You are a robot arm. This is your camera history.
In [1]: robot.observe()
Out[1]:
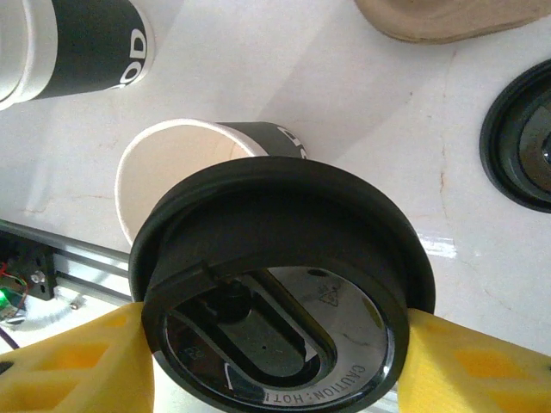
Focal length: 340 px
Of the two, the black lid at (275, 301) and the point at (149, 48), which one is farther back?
The point at (149, 48).
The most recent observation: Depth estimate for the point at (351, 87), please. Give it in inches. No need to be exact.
9 inches.
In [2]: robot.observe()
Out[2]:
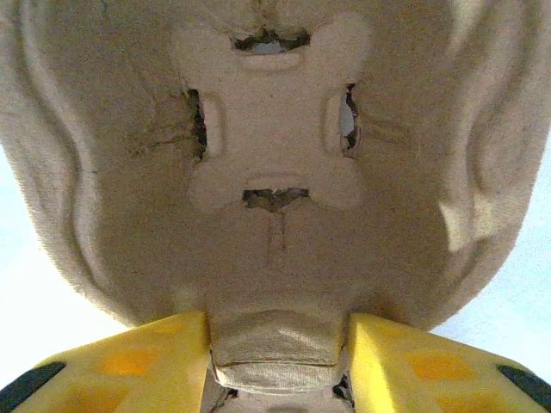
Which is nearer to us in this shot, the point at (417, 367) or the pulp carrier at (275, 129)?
The point at (417, 367).
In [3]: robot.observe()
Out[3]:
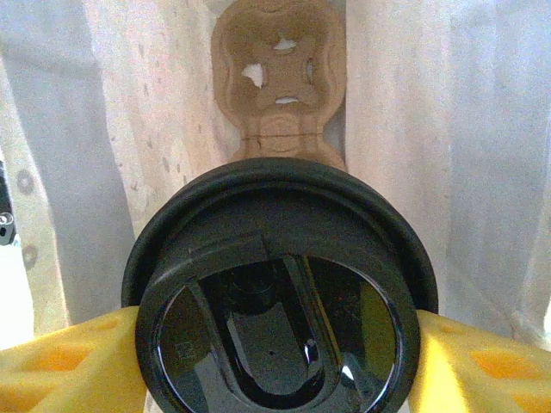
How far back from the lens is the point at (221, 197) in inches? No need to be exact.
3 inches.
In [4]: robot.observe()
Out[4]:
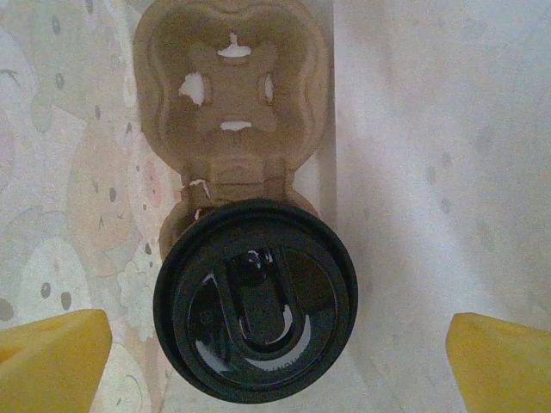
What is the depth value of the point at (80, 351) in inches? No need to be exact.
3 inches.
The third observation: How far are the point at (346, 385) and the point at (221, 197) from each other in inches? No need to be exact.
2 inches.
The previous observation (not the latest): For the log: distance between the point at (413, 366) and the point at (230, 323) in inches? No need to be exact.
2 inches.
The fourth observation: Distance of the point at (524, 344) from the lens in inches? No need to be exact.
3 inches.
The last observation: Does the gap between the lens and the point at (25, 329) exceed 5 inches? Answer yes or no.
No.
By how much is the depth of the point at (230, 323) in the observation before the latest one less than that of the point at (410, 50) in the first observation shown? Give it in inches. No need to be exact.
5 inches.
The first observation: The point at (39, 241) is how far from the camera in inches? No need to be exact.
14 inches.
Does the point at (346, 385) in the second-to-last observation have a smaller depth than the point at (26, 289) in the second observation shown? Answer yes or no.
Yes.
